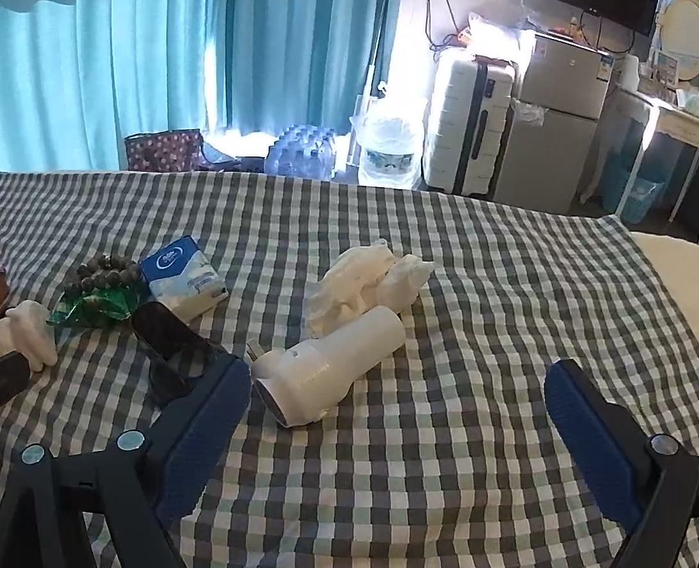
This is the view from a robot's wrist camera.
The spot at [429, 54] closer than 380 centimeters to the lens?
Yes

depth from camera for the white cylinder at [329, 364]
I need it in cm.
About 21.9 centimeters

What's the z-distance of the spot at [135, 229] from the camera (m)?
About 0.340 meters

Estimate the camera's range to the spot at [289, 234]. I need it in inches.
About 13.9 inches

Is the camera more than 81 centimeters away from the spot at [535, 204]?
Yes

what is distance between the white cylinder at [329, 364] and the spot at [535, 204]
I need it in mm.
About 1644 millimeters

